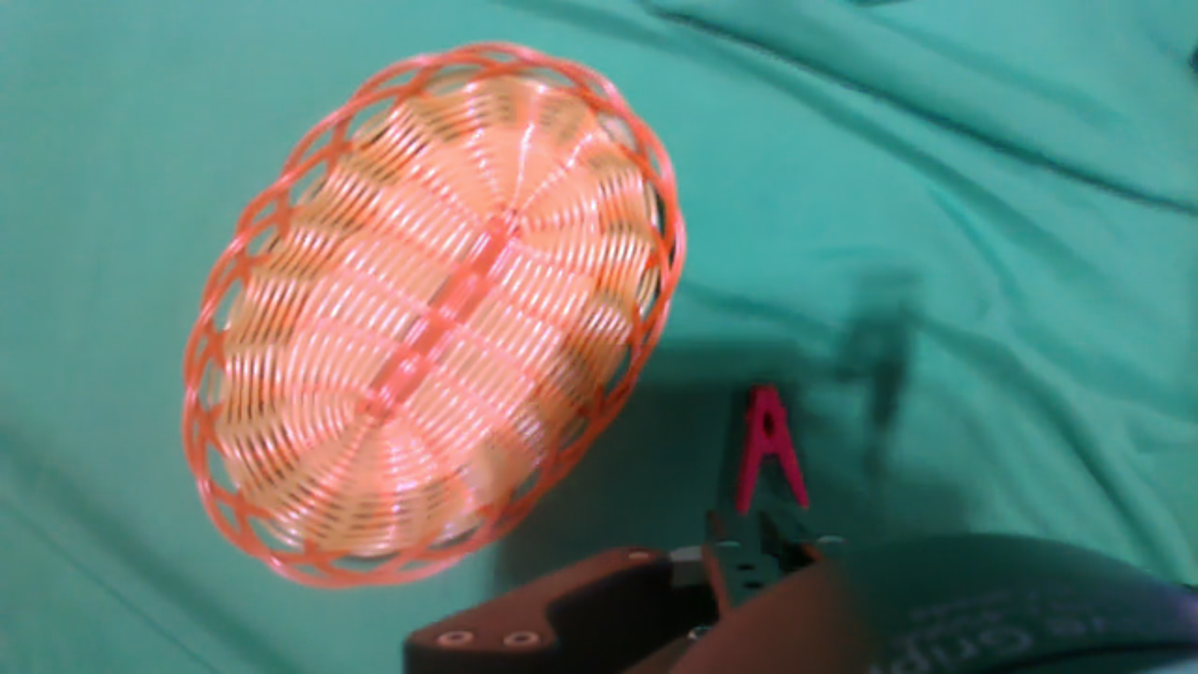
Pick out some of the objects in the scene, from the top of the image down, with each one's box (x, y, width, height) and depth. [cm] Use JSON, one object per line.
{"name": "orange wicker basket", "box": [183, 45, 502, 543], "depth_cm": 33.5}
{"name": "red clothespin", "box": [736, 386, 73, 129], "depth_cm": 35.4}

